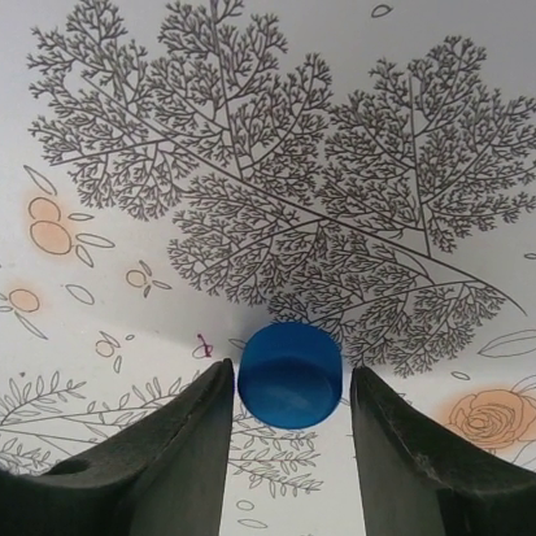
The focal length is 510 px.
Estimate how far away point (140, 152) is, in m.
0.123
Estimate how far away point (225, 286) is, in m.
0.142
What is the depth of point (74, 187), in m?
0.129
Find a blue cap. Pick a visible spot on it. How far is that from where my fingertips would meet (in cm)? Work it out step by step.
Where the fingertips would meet: at (291, 375), depth ≈ 14.9 cm
Blue cap: at (290, 374), depth ≈ 13.5 cm
Ahead = object depth - fingertip depth = 13.5 - 14.9 = -1.4 cm
Right of the fingertips ≈ 0.0 cm
Down from the fingertips ≈ -0.2 cm
Straight-line distance = √(ahead² + right² + down²) = √((-1.4)² + 0.0² + (-0.2)²) = 1.4 cm
